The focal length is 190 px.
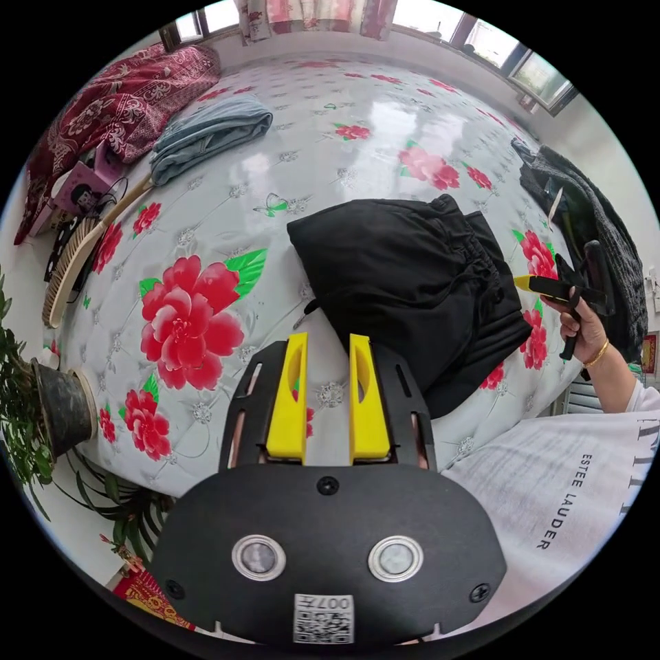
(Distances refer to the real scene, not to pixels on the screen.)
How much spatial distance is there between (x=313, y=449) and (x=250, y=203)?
36.2cm

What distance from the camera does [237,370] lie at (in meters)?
0.224

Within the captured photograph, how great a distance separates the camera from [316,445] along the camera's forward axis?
0.722ft

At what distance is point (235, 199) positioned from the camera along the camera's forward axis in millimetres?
241

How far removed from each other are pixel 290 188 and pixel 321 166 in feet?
0.245

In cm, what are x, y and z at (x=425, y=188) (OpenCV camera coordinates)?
(17.1, -26.3, 26.5)

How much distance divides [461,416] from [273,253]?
35.5cm

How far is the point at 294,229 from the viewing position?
205mm

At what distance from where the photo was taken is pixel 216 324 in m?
0.226

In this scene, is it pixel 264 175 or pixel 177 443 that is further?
pixel 264 175

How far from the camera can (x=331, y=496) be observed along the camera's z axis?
0.139 ft

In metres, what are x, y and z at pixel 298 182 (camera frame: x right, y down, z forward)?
(-0.053, -0.242, 0.250)

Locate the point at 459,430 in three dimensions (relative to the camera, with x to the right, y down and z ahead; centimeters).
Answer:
(19.2, 14.4, 22.9)

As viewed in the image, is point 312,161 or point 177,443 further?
point 312,161

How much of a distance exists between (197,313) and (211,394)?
111mm

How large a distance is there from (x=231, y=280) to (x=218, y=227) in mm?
95

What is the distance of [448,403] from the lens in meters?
0.214

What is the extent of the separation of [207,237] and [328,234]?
0.190 metres

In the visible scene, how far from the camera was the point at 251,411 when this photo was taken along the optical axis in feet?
0.237

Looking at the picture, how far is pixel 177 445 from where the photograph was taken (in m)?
0.207
